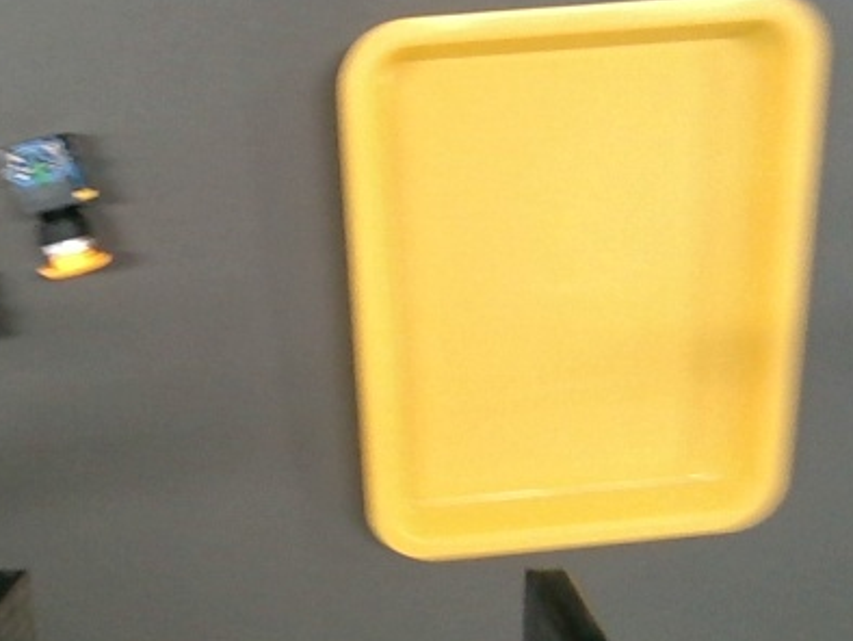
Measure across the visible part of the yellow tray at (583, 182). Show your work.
Actual size ≈ 33.7 cm
Edges: (577, 7), (614, 541)
Apparent size = √((614 - 577)² + (541 - 7)²) = 535 px
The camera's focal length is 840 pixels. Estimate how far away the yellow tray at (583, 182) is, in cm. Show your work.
Distance from the camera = focal length × actual size / apparent size = 840 × 33.7 / 535 = 52.9 cm
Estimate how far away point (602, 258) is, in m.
0.51
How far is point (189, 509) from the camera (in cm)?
56.2
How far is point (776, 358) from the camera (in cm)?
51.6
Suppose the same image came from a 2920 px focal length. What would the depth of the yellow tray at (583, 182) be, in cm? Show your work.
Distance from the camera = focal length × actual size / apparent size = 2920 × 33.7 / 535 = 183.9 cm
